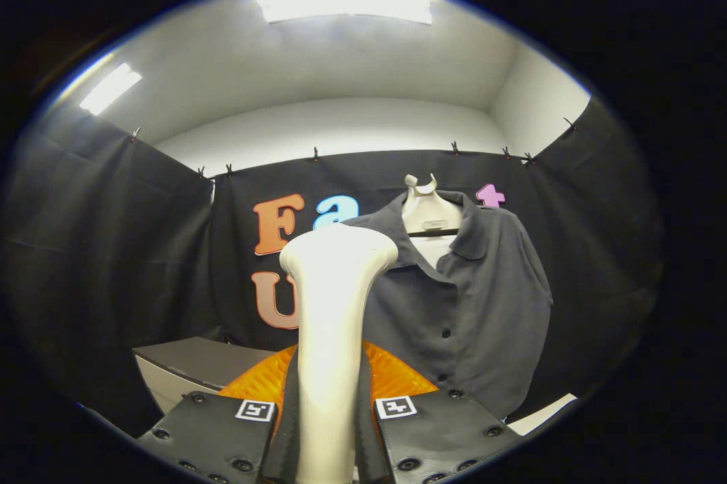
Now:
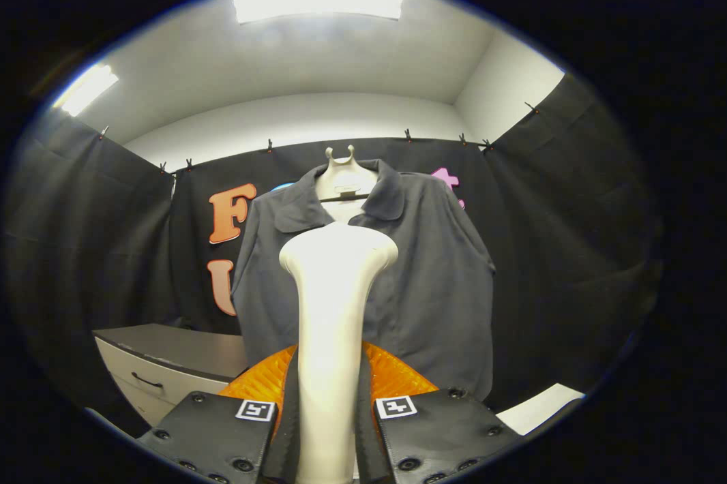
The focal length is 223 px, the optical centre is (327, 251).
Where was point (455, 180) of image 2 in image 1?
[502, 196]
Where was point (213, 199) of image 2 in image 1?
[257, 208]
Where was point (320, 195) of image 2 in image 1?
[408, 229]
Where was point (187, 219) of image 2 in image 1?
[229, 227]
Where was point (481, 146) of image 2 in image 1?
[524, 159]
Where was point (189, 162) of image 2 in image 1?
[229, 168]
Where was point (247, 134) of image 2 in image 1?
[289, 140]
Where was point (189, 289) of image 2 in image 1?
[231, 299]
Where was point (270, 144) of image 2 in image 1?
[316, 153]
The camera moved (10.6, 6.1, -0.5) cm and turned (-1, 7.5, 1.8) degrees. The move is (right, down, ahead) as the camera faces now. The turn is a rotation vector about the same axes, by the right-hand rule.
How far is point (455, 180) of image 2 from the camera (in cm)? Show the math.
In image 1: (502, 196)
Lens distortion: too large to triangulate
Estimated depth ~ 98.4 cm
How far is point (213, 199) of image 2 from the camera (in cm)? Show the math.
In image 1: (257, 208)
Lens distortion: too large to triangulate
Estimated depth ~ 115.7 cm
